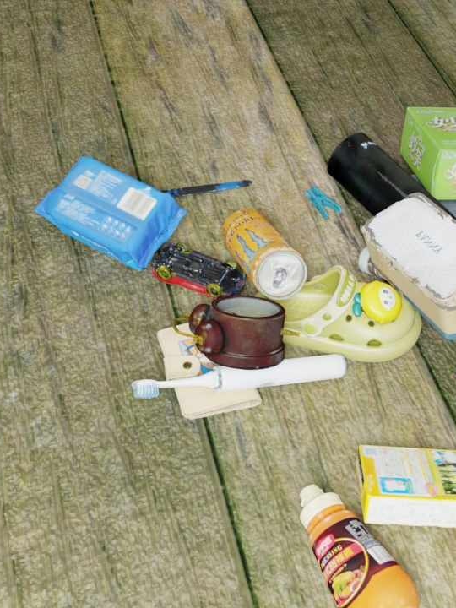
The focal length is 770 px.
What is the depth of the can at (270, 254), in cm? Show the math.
Endpoints: (228, 217), (296, 292)
Actual size ≈ 11.3 cm
Size in pixels = √((296 − 228)² + (292 − 217)²) = 101 px
Distance = focal length × actual size ÷ size in pixels = 770 × 11.3 ÷ 101 = 86.1 cm
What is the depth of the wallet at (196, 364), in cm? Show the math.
Endpoints: (184, 323), (204, 418)
Actual size ≈ 10.1 cm
Size in pixels = √((204 − 184)² + (418 − 323)²) = 97 px
Distance = focal length × actual size ÷ size in pixels = 770 × 10.1 ÷ 97 = 80.2 cm
